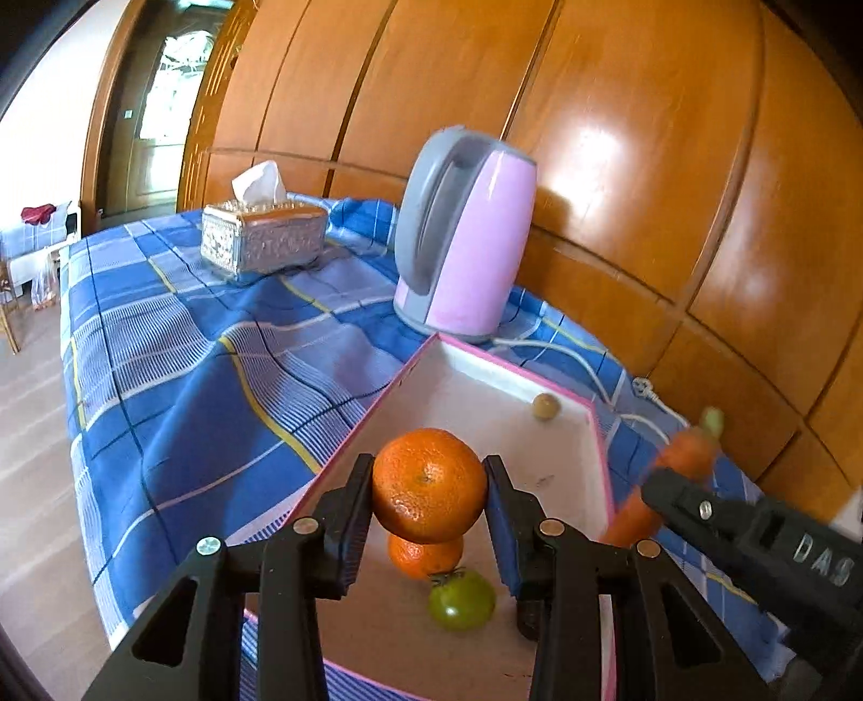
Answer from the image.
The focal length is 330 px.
Which lies at a shorter distance from the camera: the pink electric kettle or the green tomato?
[A] the green tomato [B] the pink electric kettle
A
How wide do my fingers need to spread to hold the orange seen at (426, 478), in m? Round it.
0.04m
Please tell me the depth of the blue cloth seen at (211, 395) as seen from the camera.
[A] 0.37m [B] 0.20m
B
